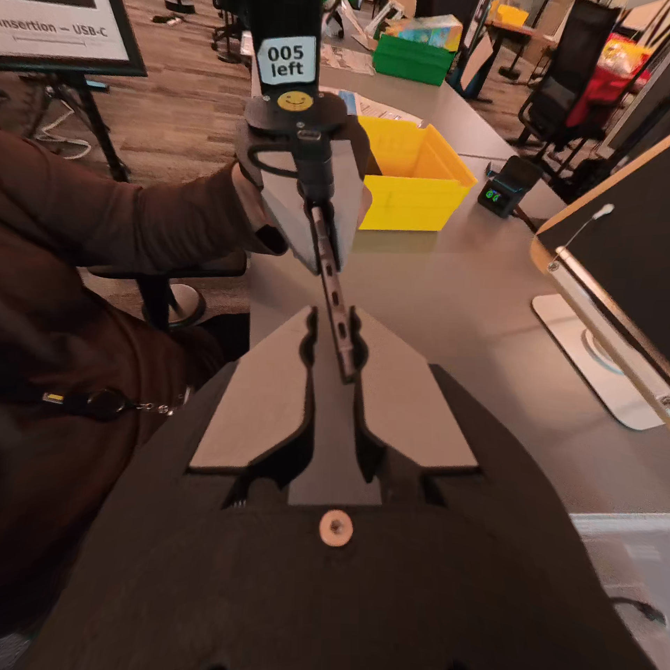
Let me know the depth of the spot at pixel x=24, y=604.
It's about 9.6 in away.
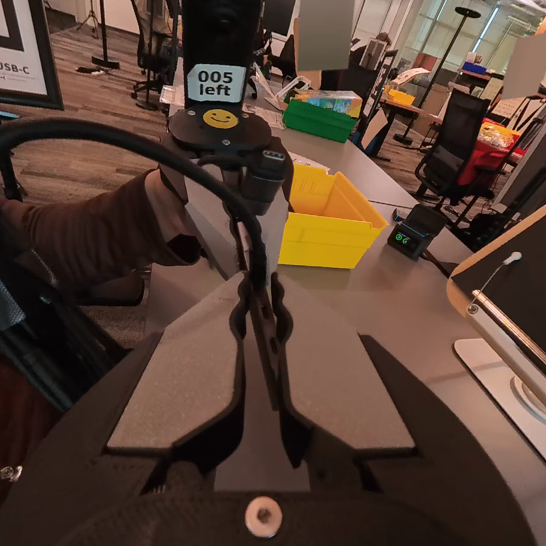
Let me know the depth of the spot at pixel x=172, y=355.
It's about 3.3 in away.
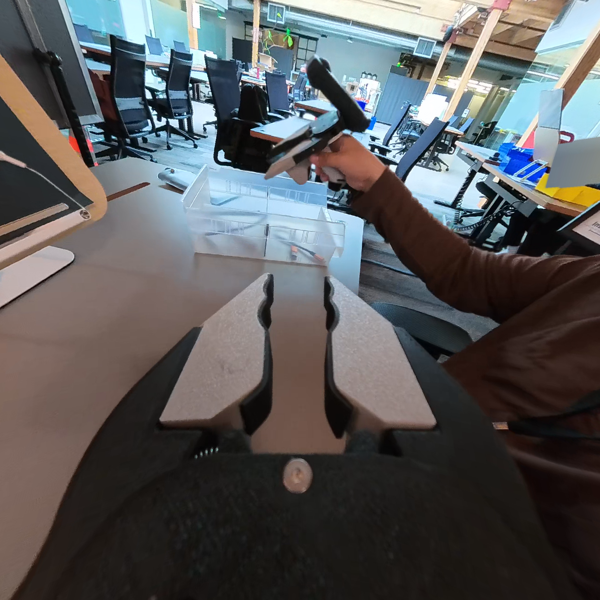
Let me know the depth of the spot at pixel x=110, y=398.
It's about 10.4 in away.
